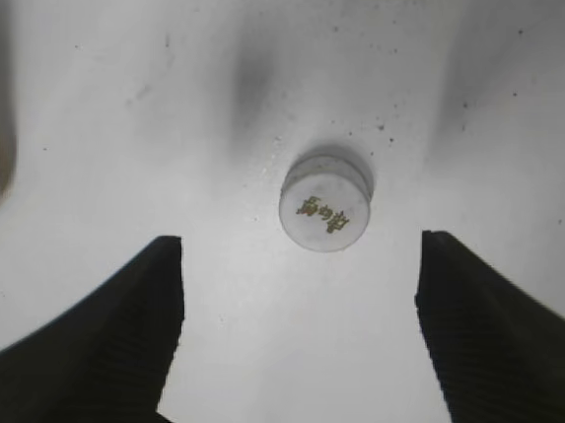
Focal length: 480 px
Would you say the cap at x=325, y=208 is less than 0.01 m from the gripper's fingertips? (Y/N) N
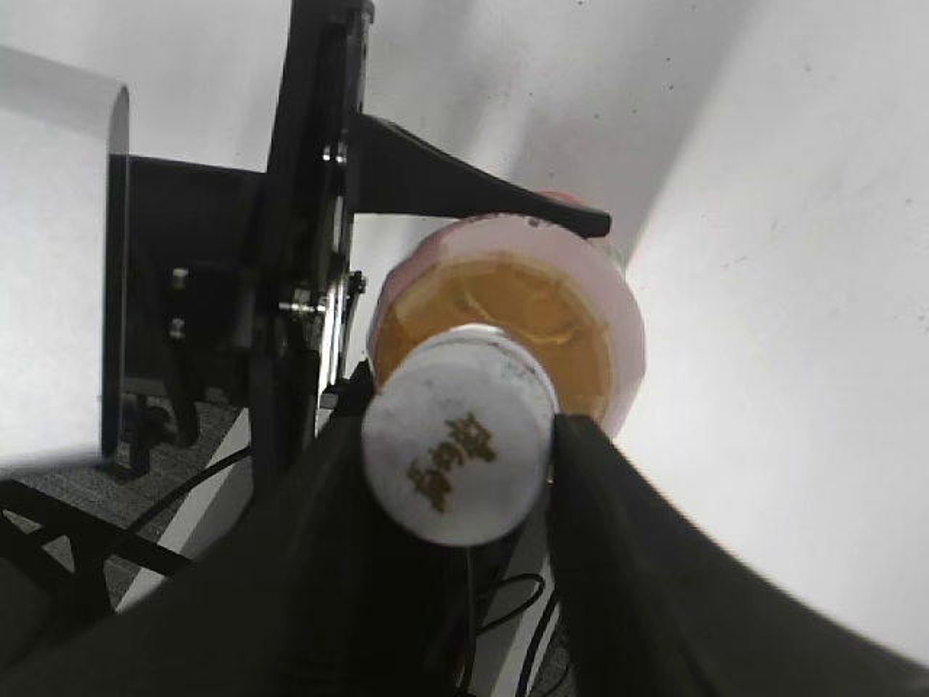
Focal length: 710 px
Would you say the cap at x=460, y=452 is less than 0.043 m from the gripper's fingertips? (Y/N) Y
